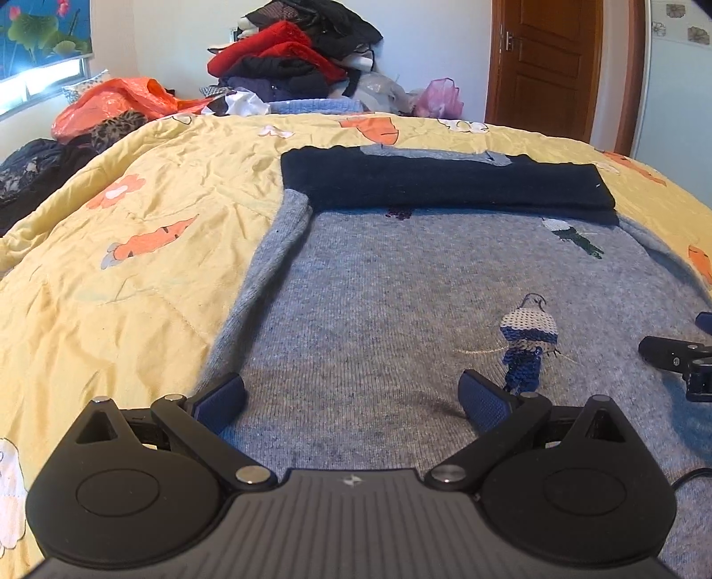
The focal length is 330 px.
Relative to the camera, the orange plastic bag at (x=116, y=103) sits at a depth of 57.8 cm.
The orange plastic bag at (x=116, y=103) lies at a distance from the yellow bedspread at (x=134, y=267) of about 73.3 cm.
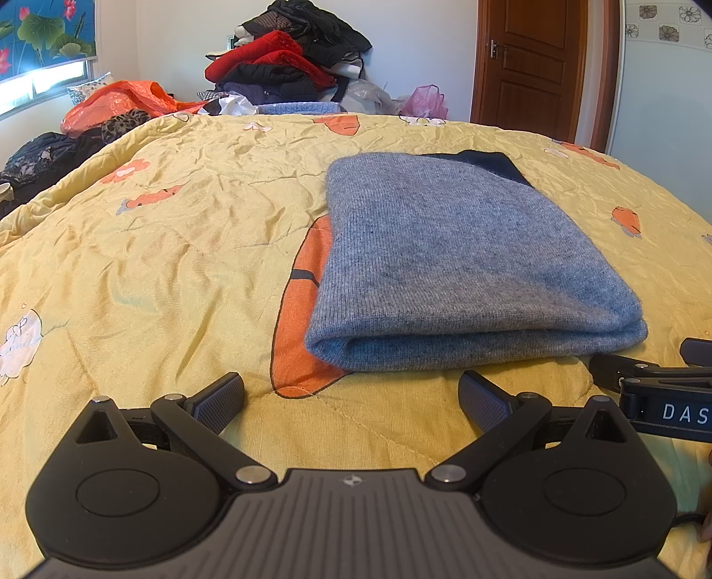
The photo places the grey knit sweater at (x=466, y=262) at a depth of 18.2 cm.
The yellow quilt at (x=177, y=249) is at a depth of 23.2 cm.
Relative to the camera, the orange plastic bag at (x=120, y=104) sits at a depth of 65.5 cm.
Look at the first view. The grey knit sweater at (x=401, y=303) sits 18.2 cm from the camera.
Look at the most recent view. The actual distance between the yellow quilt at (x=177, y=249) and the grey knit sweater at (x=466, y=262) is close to 20.8 cm.
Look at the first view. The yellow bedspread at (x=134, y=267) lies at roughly 21.3 cm from the camera.
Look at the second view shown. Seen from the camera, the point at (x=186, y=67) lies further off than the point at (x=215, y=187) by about 157.9 cm.
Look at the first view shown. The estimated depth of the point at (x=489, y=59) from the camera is 169.1 cm.
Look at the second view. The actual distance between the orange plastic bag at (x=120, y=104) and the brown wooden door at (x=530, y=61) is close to 245.4 cm.
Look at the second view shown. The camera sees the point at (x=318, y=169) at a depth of 38.0 cm.
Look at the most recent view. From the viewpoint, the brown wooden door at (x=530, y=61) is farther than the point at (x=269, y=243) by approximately 143.7 cm.
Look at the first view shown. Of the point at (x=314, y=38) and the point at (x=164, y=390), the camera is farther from the point at (x=314, y=38).
